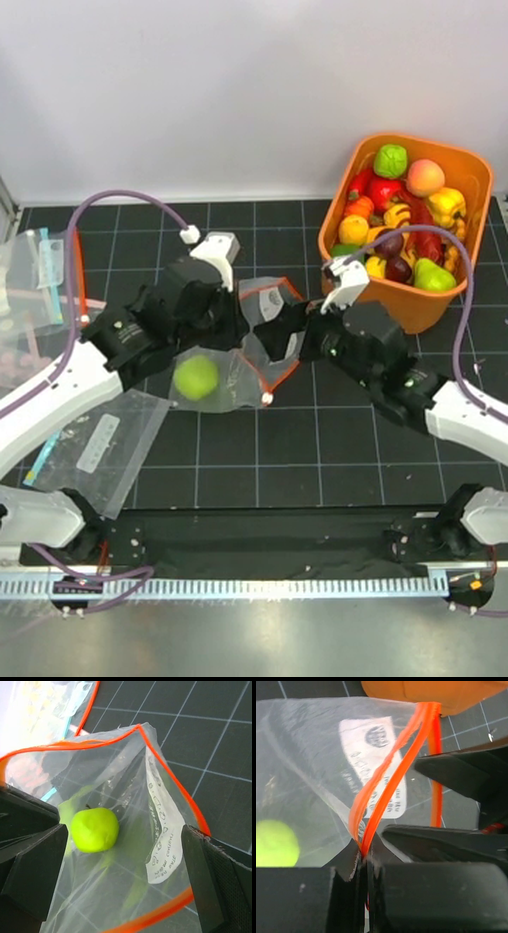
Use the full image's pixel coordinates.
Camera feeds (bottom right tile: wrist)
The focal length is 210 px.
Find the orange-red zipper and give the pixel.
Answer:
(383, 786)

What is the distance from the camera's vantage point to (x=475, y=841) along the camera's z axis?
11.6cm

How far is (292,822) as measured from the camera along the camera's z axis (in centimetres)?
33.4

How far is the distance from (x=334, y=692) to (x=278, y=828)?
26.0cm

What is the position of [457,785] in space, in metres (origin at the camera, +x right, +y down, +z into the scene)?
(0.074, -0.021, 0.208)

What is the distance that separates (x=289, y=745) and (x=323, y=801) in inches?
4.31

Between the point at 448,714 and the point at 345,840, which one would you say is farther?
the point at 448,714

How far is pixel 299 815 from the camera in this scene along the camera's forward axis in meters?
0.339

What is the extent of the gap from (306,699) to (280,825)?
220 mm

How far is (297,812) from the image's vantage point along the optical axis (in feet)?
1.108

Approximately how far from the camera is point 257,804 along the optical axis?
1.036 ft

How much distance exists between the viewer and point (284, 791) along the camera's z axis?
0.333m

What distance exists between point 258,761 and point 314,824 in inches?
5.34

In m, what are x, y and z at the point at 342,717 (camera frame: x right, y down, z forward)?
(-0.072, -0.163, 0.369)

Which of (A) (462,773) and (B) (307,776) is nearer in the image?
(A) (462,773)

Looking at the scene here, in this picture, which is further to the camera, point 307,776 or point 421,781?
point 421,781

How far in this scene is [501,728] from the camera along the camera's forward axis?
0.525m

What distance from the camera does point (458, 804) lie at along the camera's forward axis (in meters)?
0.467
